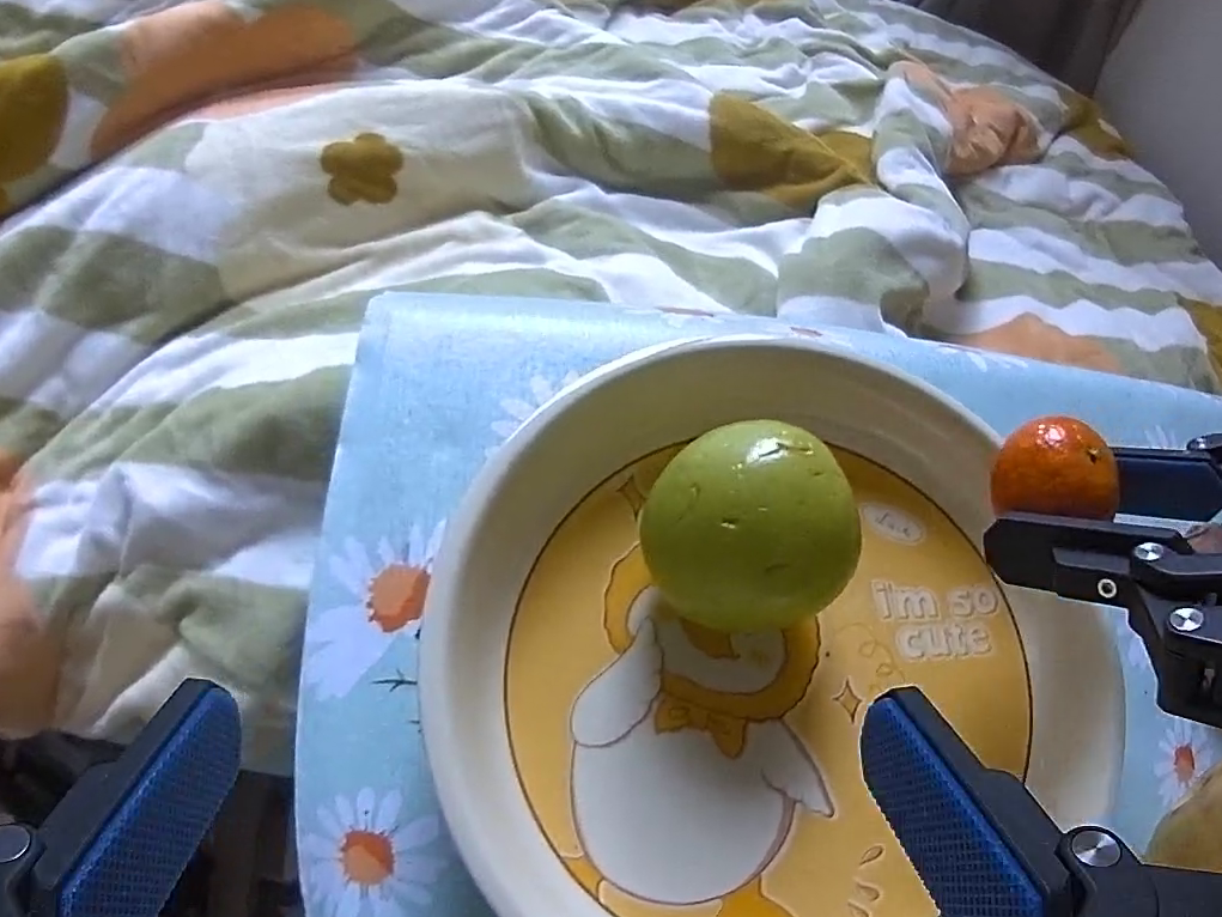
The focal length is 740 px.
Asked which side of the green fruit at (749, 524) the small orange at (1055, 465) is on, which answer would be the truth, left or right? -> right
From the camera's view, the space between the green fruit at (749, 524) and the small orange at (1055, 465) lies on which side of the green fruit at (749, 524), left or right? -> right
